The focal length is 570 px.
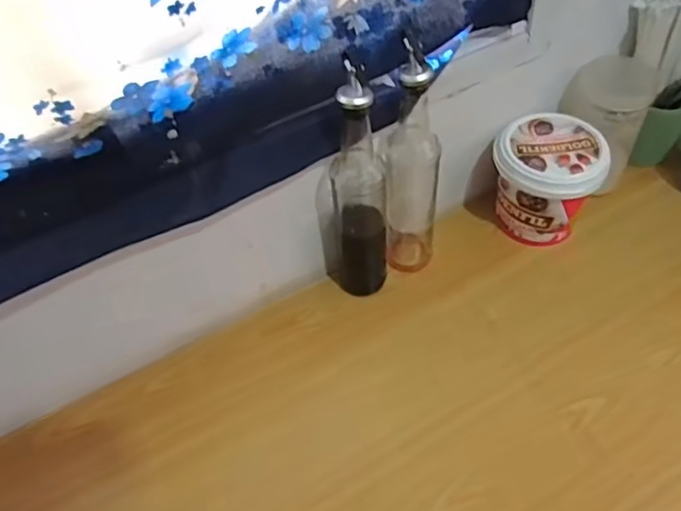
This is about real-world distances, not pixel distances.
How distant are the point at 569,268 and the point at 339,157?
34.0cm

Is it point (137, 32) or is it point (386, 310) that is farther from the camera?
point (386, 310)

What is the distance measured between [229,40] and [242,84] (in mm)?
54

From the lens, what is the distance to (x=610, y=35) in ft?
2.314

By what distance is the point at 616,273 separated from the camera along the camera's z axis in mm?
700

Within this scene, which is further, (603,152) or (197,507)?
(603,152)

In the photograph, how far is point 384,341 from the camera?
0.681 metres

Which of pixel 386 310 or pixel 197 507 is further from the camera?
pixel 386 310

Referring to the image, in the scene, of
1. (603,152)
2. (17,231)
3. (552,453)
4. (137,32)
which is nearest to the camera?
(137,32)

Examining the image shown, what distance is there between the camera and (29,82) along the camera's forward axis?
387 mm

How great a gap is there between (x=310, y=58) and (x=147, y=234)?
22.1 cm

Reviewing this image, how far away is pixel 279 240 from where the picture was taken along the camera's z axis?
719 millimetres

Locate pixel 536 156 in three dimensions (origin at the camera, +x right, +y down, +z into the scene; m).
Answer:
(0.233, -0.117, 0.667)

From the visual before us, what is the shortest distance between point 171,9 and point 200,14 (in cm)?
3.1

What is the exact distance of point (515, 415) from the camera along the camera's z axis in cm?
60.6

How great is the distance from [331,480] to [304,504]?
3.5 centimetres

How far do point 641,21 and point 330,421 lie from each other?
1.968 feet

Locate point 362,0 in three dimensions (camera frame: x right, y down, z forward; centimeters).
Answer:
(2.2, -23.1, 51.3)

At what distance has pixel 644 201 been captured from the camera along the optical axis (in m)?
0.759

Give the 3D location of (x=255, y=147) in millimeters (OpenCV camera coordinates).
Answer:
(-80, -103, 546)

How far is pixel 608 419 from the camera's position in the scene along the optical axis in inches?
23.64

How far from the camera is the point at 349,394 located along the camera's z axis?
2.126 feet

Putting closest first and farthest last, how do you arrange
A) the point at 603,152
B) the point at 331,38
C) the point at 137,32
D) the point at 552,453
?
the point at 137,32
the point at 331,38
the point at 552,453
the point at 603,152
